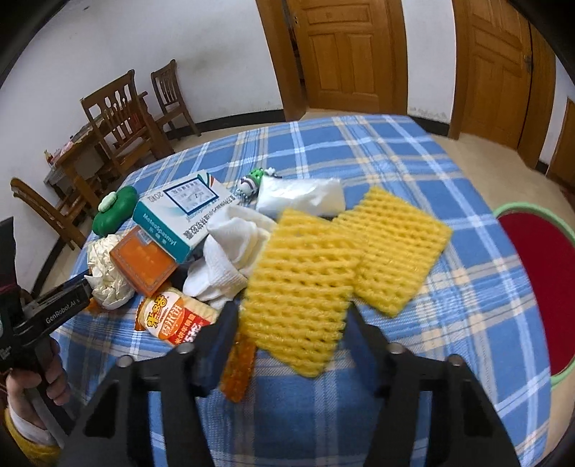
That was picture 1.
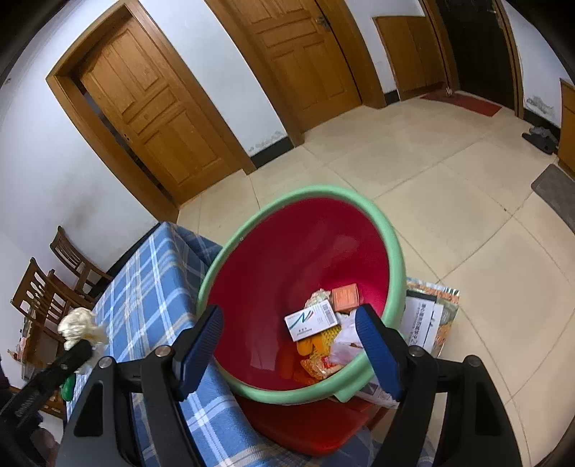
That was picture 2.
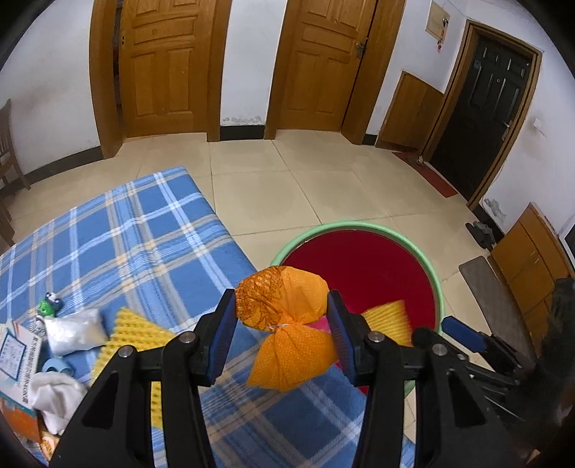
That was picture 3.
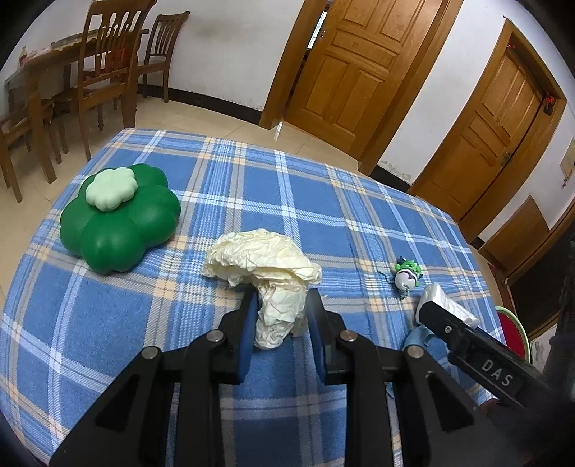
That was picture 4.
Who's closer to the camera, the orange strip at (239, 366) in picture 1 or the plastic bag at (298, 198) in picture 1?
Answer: the orange strip
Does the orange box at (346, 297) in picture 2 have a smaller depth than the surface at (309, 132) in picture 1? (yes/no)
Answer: no
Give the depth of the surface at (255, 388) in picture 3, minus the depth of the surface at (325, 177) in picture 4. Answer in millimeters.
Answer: -119 mm
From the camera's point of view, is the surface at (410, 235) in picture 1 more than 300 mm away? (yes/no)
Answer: no
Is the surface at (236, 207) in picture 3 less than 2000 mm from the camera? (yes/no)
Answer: yes
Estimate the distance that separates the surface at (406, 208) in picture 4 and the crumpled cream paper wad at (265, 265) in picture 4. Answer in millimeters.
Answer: 265 mm
